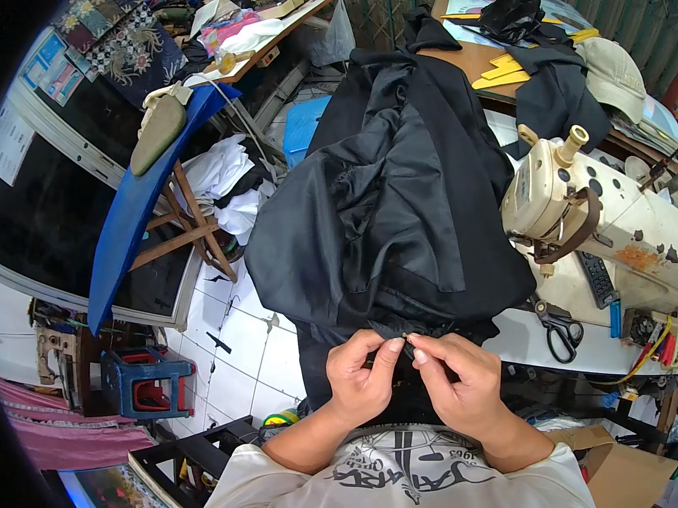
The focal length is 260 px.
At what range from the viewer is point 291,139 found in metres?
0.874

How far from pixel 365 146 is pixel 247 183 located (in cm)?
79.4

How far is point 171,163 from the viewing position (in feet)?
2.339

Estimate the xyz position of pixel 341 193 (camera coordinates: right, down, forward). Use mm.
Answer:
(2, -74, 316)

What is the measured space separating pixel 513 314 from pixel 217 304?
56.35 inches

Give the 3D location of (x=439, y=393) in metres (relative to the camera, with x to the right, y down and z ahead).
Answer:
(0.088, 0.128, 0.201)

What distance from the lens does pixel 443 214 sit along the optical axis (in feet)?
0.982

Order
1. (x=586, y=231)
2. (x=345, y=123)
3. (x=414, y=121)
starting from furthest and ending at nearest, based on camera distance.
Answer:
(x=345, y=123), (x=414, y=121), (x=586, y=231)

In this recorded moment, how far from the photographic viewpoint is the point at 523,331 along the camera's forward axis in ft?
1.000

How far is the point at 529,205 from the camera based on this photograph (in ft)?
0.564

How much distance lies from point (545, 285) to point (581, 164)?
0.239 meters

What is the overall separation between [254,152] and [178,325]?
43.79 inches

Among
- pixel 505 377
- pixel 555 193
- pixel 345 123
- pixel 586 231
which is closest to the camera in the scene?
pixel 586 231

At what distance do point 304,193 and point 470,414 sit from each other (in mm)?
279

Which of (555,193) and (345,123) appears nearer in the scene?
(555,193)

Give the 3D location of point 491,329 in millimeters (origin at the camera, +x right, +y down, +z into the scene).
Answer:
(207, 105, 305)

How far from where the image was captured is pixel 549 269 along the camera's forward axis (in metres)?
0.207

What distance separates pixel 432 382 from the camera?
0.209 metres

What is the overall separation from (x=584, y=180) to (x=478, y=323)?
23.3 cm

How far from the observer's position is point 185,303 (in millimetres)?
1399

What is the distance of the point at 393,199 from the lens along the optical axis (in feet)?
0.912

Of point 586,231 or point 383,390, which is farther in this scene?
point 383,390
